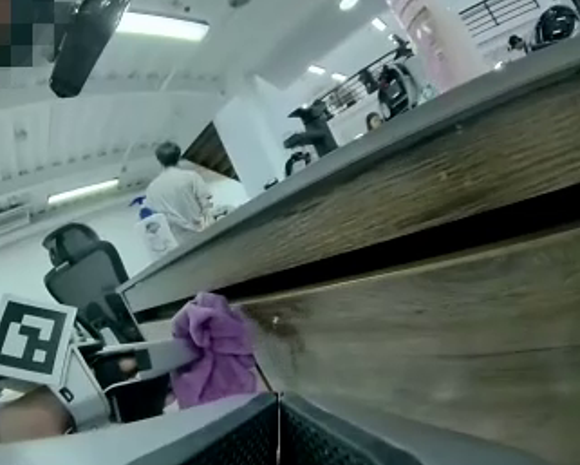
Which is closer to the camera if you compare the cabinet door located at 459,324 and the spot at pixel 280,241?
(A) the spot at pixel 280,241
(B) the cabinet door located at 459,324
B
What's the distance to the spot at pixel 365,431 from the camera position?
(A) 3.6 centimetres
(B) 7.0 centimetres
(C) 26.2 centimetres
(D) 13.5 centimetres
B
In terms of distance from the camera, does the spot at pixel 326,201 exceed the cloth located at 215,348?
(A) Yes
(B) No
B
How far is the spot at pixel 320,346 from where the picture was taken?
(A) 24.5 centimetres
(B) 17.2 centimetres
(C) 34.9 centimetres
A
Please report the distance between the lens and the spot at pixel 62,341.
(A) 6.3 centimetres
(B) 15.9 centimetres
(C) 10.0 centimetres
B
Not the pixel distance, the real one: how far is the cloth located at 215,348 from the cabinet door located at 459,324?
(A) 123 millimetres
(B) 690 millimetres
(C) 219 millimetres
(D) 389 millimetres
C
